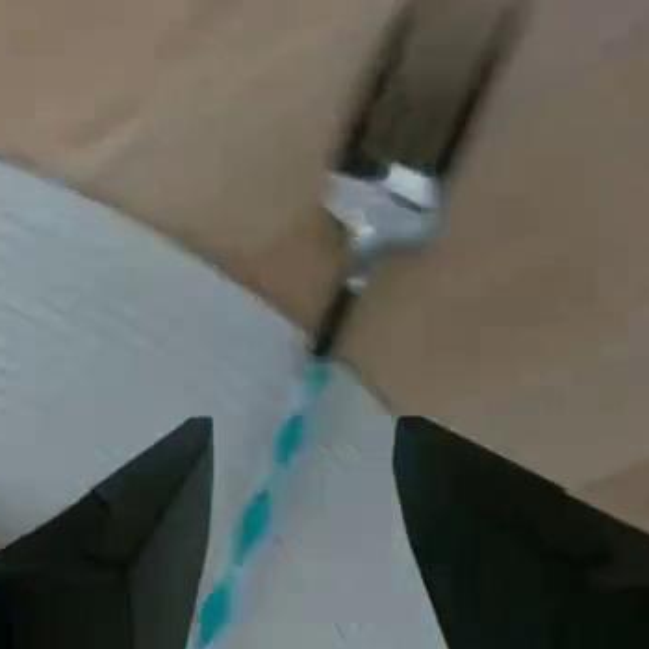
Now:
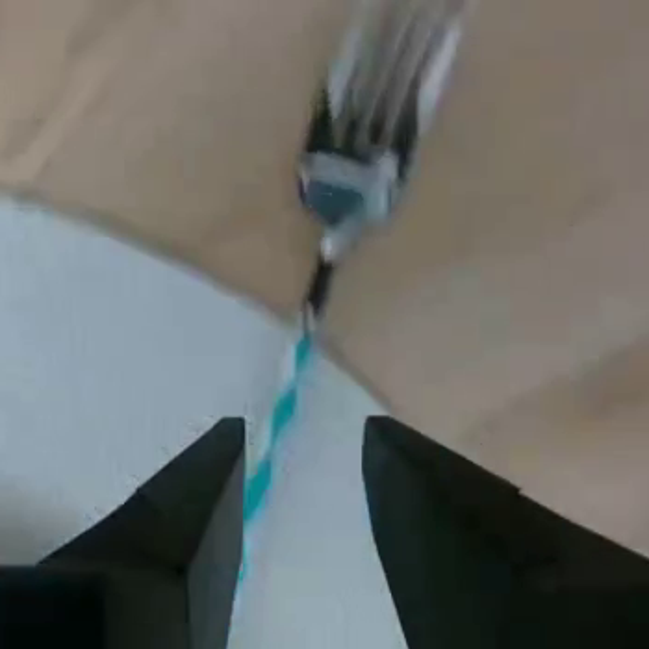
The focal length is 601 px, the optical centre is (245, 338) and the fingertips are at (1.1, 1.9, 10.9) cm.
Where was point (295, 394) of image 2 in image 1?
[301, 421]
